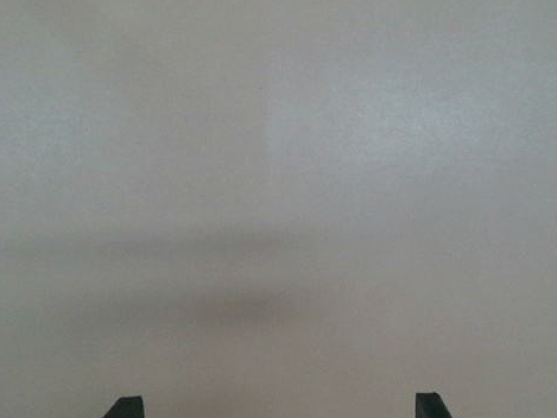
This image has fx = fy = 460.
How far away from the viewer does the spot at <164, 274> sit (centimeters)?
67.2 cm

Compute the depth of the spot at <75, 331> in camera coordinates. (in centimeters)
69.5 cm

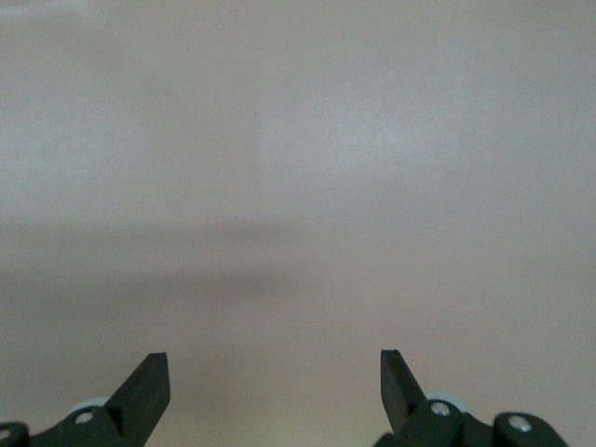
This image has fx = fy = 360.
How far away from the viewer does the spot at <235, 52> sit (centimeters)?
60.2 cm

Compute the depth of the spot at <222, 335> in camera coordinates. (in centimeters)
66.9 cm

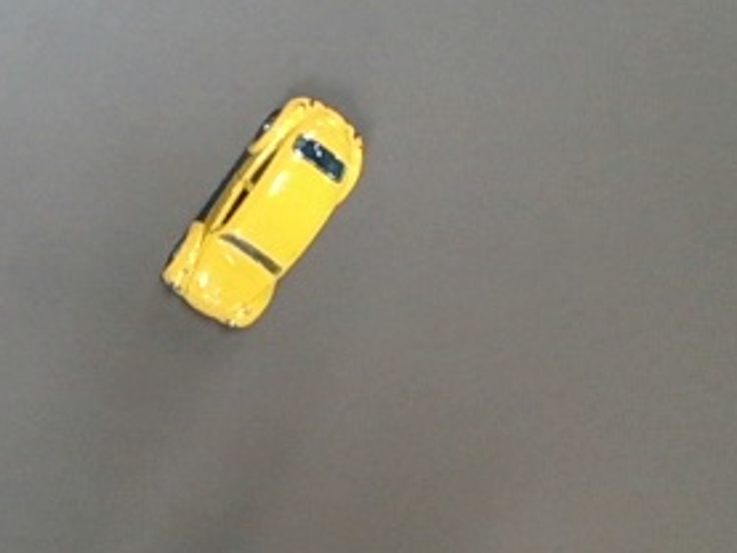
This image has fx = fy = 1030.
How far away from the viewer does the spot at <581, 333> sit (centimeters)?
52.9 cm

Compute the depth of the spot at <405, 543> in camera coordinates. (in centimeters)
53.5 cm

